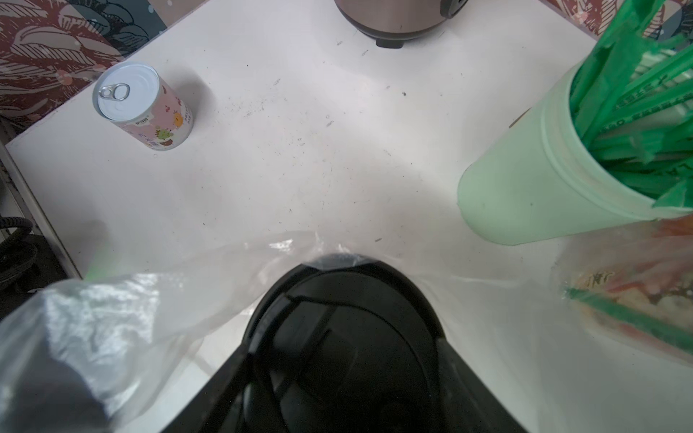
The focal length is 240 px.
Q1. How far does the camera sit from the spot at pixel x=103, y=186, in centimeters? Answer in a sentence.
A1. From the lens, the spot at pixel x=103, y=186 is about 31.3 centimeters away.

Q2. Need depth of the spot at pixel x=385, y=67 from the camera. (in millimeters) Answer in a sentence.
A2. The distance between the lens and the spot at pixel x=385, y=67 is 345 millimeters.

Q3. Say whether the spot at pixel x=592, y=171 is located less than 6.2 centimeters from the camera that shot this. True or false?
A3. False

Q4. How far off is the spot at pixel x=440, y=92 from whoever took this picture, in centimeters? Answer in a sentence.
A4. The depth of the spot at pixel x=440, y=92 is 33.3 centimeters.

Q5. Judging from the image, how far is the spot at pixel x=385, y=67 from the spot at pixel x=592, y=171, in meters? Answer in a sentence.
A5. Measured point to point, the spot at pixel x=385, y=67 and the spot at pixel x=592, y=171 are 0.278 meters apart.

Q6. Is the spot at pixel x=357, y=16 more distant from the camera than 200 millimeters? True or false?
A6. True

